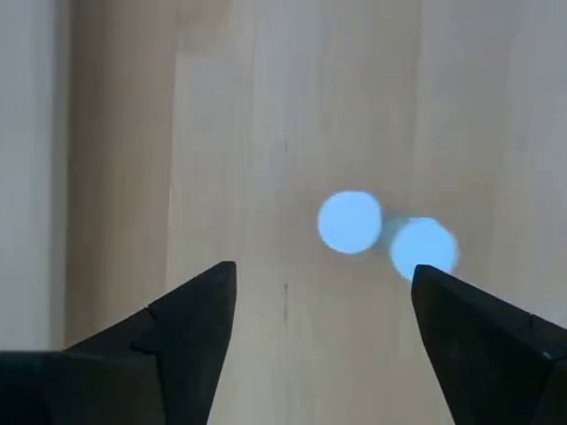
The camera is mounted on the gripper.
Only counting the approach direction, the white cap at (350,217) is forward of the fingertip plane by 2.1 in.
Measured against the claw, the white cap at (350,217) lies right.
